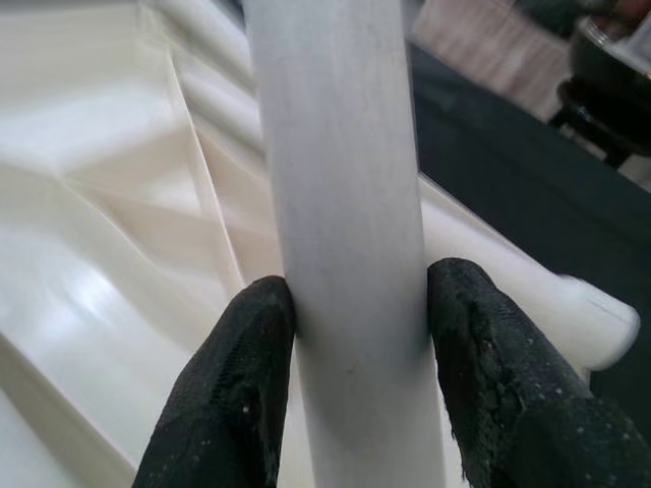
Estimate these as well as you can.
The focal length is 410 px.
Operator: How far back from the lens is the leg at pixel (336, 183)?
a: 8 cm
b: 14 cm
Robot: a
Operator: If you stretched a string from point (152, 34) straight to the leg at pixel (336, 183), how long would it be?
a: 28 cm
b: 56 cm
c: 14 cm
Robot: a
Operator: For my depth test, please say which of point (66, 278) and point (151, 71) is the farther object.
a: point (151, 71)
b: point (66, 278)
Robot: a
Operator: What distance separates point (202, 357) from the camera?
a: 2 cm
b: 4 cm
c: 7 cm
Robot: c
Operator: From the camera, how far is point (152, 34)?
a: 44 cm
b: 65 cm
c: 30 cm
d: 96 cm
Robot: c
